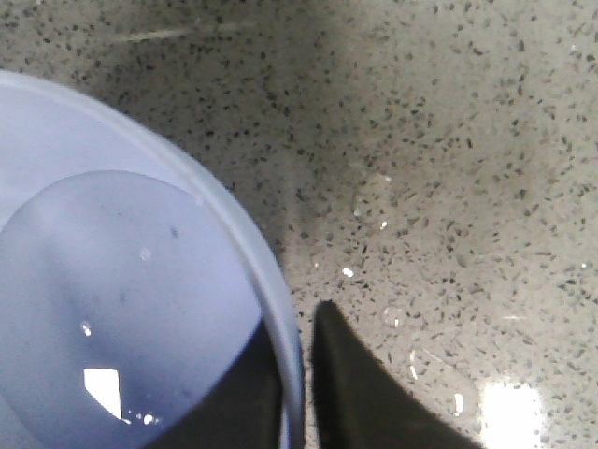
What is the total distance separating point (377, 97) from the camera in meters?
0.153

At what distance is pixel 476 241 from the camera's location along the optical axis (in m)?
0.150

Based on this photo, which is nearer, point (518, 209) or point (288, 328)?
point (288, 328)

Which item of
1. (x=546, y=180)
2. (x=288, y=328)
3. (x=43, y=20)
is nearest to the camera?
(x=288, y=328)

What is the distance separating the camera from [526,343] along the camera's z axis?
150 mm

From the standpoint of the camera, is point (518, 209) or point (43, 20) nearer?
point (518, 209)

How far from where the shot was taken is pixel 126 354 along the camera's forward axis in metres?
0.156

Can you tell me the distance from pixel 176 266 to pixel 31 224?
0.164 ft

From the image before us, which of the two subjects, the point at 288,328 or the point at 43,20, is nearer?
the point at 288,328

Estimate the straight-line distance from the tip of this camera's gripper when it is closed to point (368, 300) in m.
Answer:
0.046

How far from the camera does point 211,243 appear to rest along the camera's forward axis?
14.5 cm

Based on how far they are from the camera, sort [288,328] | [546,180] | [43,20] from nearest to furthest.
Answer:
[288,328]
[546,180]
[43,20]

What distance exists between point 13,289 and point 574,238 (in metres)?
0.182

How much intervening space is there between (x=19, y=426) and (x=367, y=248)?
13.0cm

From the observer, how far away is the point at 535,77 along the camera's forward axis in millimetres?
144

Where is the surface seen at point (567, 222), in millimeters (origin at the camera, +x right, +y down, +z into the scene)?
(83, 2, 145)

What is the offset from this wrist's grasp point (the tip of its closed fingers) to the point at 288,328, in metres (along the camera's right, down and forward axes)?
(-0.004, -0.007, -0.018)

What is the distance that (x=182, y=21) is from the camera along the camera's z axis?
159 mm

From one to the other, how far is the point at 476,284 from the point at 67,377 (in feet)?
0.458

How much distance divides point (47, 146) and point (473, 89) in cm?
13.1

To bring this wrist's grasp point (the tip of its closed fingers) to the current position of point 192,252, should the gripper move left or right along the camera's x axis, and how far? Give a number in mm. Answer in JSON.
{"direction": "left", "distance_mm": 36}

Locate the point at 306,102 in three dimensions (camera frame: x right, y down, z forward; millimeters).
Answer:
(1, -38, 156)

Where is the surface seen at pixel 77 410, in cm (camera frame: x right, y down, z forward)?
(-7.5, 6.5, 15.4)

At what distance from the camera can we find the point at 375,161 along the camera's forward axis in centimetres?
15.4

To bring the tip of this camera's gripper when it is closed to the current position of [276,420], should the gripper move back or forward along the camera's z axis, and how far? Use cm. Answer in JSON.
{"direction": "back", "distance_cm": 4.6}

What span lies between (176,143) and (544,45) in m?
0.125

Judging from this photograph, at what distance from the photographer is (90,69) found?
166 mm
